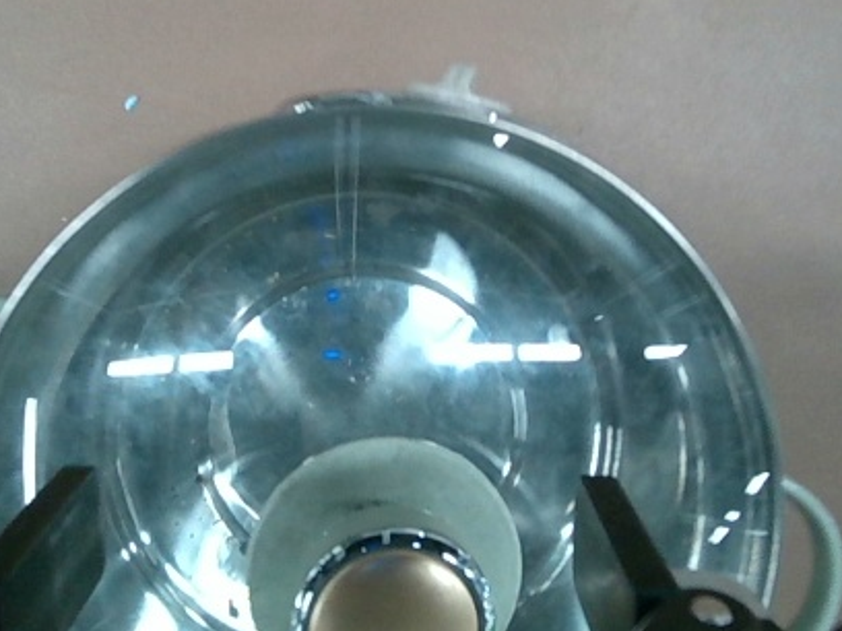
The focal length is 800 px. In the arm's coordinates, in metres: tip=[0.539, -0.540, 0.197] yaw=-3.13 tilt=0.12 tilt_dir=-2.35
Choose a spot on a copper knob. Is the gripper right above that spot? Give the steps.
Copper knob: at (389, 623)
Going straight down, the gripper lands at: (337, 479)
Gap right in the picture ~ 0.010 m
Gap up in the picture ~ -0.026 m
Picture right, in the arm's axes = (cos(yaw), sin(yaw)) = (cos(-3.13), sin(-3.13)) = (-1.000, -0.012)
Picture up, in the arm's axes = (-sin(yaw), cos(yaw)) = (0.012, -1.000)
Move = gap right * picture right + gap up * picture up = 0.010 * (-1.000, -0.012) + (-0.026) * (0.012, -1.000) = (-0.010, 0.026) m
New position = tip + move = (0.539, -0.540) + (-0.010, 0.026) = (0.529, -0.514) m
Length of the move = sqrt((-0.010)**2 + 0.026**2) = 0.028 m
Lined up (within 0.02 m)? 0.028 >= 0.02, so no
